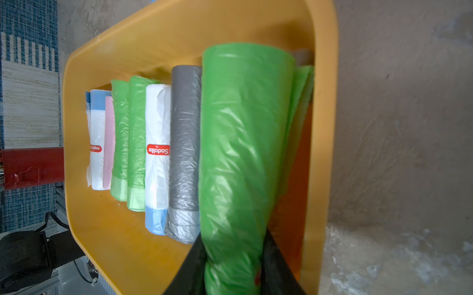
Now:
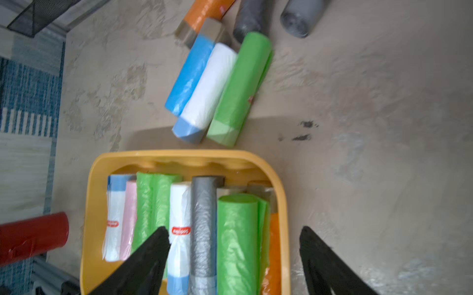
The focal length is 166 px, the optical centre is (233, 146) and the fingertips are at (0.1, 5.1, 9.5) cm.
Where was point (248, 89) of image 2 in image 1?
out of view
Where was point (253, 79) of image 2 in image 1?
out of view
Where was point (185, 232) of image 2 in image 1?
[163, 152]
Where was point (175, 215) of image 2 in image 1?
[151, 127]
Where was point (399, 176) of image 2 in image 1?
out of view
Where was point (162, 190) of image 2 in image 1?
[137, 97]
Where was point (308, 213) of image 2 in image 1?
[363, 122]
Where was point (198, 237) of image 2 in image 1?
[178, 156]
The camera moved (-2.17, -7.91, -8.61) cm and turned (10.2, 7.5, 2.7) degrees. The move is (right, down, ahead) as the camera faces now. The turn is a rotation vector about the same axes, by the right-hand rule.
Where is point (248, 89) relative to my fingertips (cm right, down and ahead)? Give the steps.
Same point in image 1: out of view, so can't triangulate
Depth ≈ 23.5 cm
Right of the camera ≈ 2.2 cm
Down from the camera ≈ -7.6 cm
From the fingertips = (right, down, depth) - fingertips = (2.2, -7.6, 23.5) - (0.1, 5.1, 9.5) = (2.1, -12.7, 14.0) cm
Would the fingertips close on that exact spot? no
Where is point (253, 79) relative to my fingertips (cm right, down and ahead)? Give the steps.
Same point in image 1: out of view, so can't triangulate
Depth ≈ 23.5 cm
Right of the camera ≈ 2.9 cm
Down from the camera ≈ -8.9 cm
From the fingertips = (right, down, depth) - fingertips = (2.9, -8.9, 23.5) - (0.1, 5.1, 9.5) = (2.8, -14.0, 14.0) cm
Would the fingertips close on that exact spot? no
